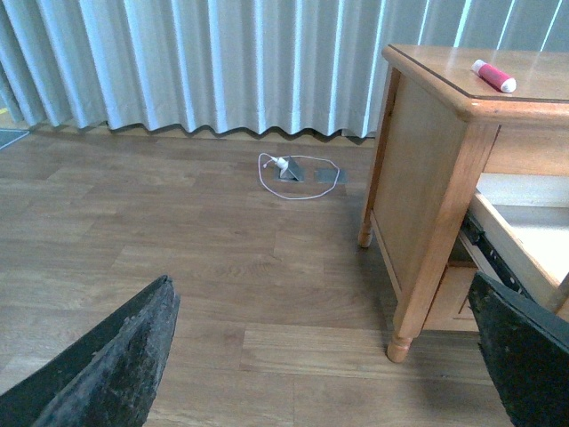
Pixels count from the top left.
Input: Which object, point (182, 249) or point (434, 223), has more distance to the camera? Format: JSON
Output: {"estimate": "point (182, 249)"}
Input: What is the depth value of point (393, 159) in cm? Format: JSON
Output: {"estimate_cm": 72.4}
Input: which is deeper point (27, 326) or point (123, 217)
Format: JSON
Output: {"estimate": "point (123, 217)"}
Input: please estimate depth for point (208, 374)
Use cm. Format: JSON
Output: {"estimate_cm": 65.9}
